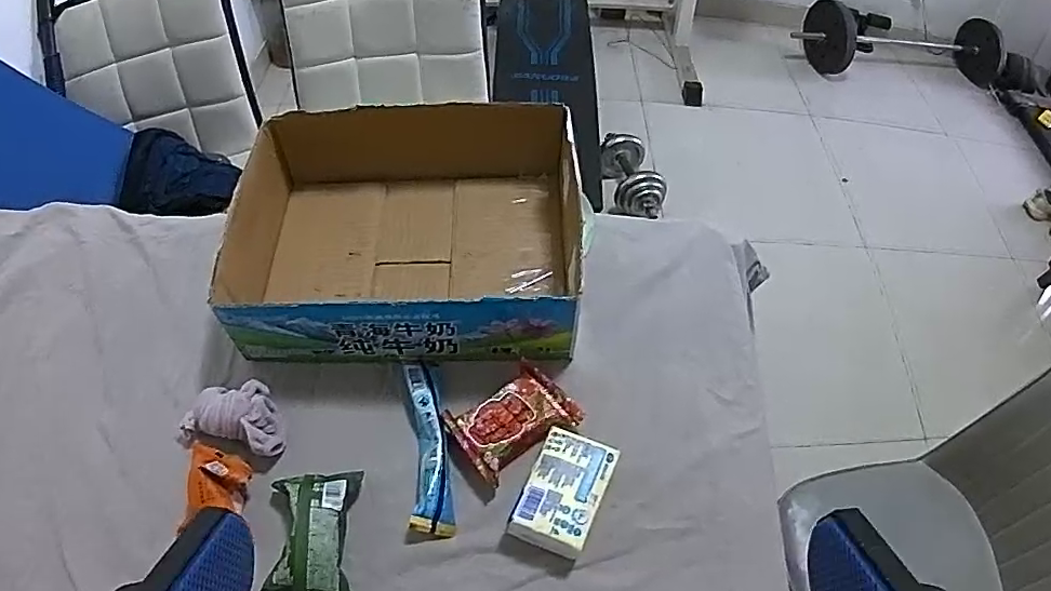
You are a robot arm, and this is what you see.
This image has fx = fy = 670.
[request] If the left and right halves of the photo were swapped, would the part of the grey cloth at <27, 345> end up in the right half?
[reply] yes
[request] To push the green packet at <314, 546> off the nearer of the photo's left and right edges, which side of it do I poke, right or left?
[reply] right
